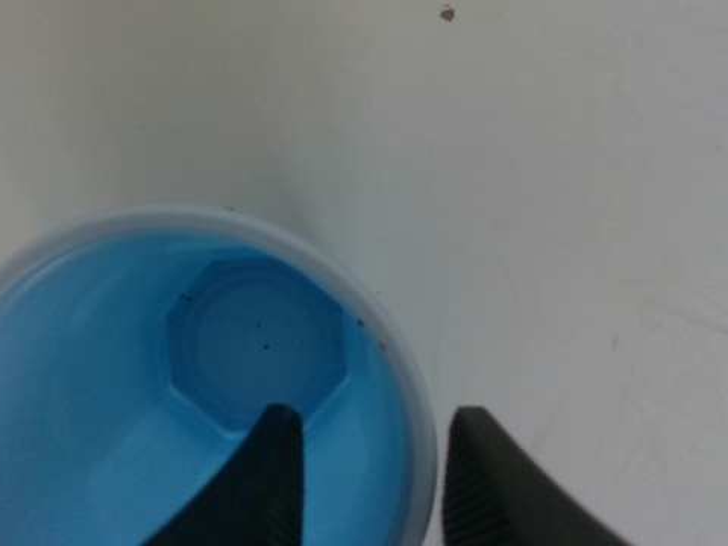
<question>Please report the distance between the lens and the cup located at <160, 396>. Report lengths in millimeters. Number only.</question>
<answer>157</answer>
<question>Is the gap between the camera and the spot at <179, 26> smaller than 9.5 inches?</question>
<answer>Yes.</answer>
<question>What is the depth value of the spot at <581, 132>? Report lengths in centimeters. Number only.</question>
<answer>16.0</answer>
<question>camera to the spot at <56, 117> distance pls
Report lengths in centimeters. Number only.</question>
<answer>15.5</answer>
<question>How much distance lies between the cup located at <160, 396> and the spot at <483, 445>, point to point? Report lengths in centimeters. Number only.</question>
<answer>8.6</answer>
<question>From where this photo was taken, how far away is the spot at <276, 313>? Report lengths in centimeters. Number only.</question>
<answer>16.0</answer>
